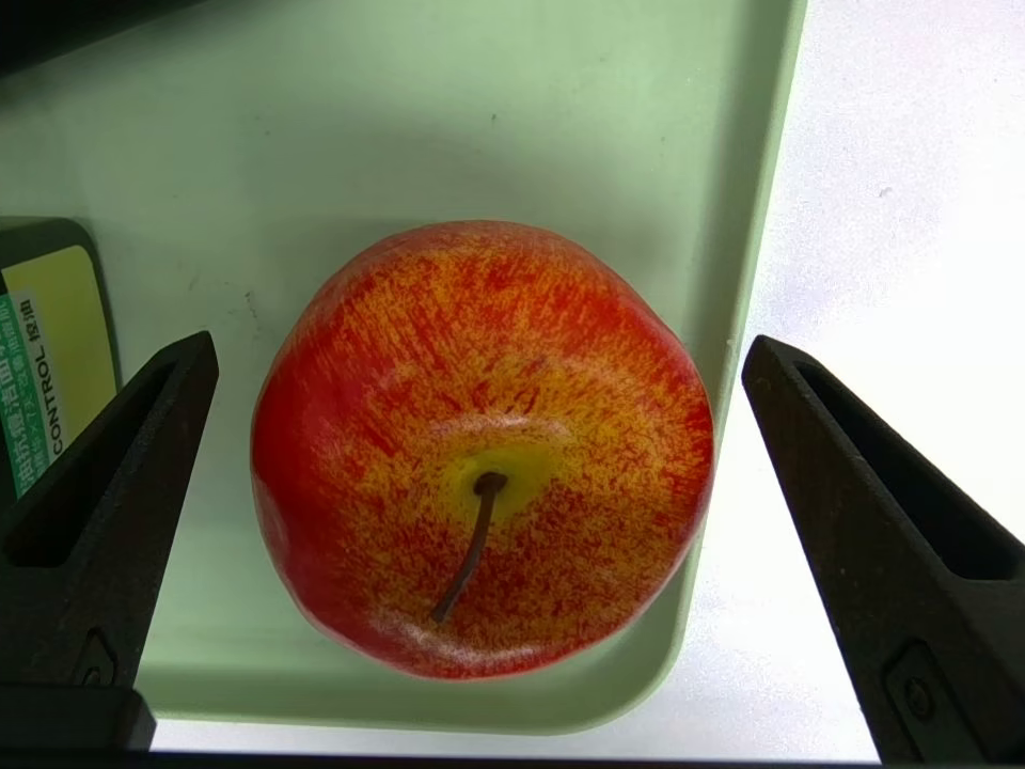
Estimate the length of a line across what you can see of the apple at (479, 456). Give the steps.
Real size ~ 7.1 cm
Opposite edges: (354, 648), (604, 265)
Apparent size = sqrt((604 - 354)**2 + (648 - 265)**2) = 457 px
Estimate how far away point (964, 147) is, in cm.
14.8
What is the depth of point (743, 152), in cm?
14.7
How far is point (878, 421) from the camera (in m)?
0.093
